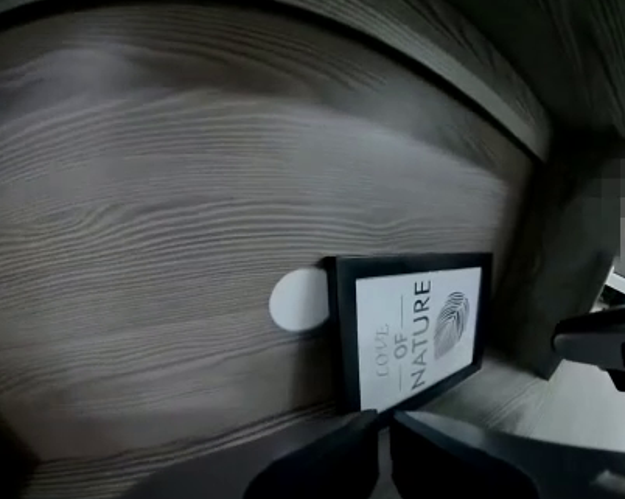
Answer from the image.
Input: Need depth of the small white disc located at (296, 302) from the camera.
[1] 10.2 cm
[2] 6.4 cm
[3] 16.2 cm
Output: [3] 16.2 cm
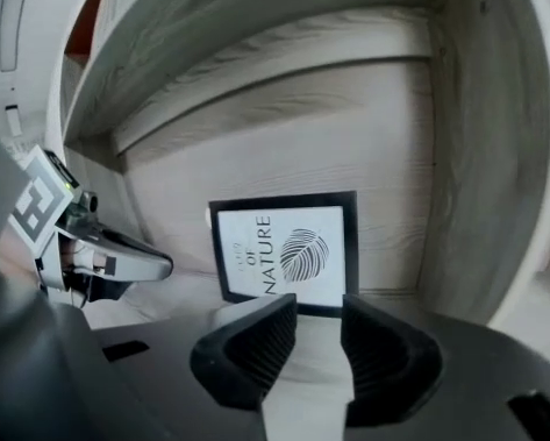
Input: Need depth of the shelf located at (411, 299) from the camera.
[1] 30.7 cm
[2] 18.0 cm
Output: [2] 18.0 cm
